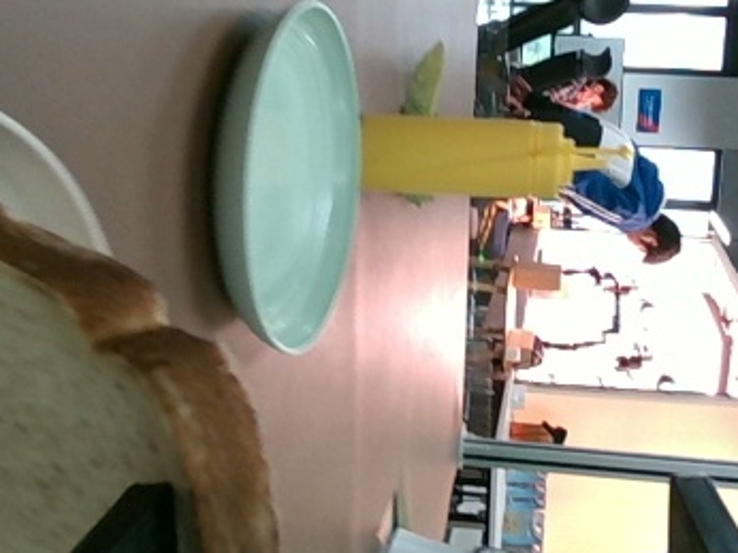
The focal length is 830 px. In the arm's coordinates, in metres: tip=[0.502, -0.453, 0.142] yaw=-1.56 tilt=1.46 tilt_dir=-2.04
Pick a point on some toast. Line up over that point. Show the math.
Toast: at (58, 438)
Spot straight below the gripper: (80, 460)
Offset right in the image: about 0.003 m
Offset up in the image: about 0.003 m
Image right, in the arm's axes = (cos(yaw), sin(yaw)) = (cos(-1.56), sin(-1.56)) = (0.011, -1.000)
Image up, in the arm's axes = (-sin(yaw), cos(yaw)) = (1.000, 0.011)
Move = offset right * image right + offset up * image up = 0.003 * (0.011, -1.000) + 0.003 * (1.000, 0.011) = (0.003, -0.003) m
Goal = tip + move = (0.502, -0.453) + (0.003, -0.003) = (0.505, -0.456) m
Length of the move = sqrt(0.003^2 + (-0.003)^2) = 0.004 m
Lined up to begin with (within 0.02 m)? 0.004 < 0.02, so yes
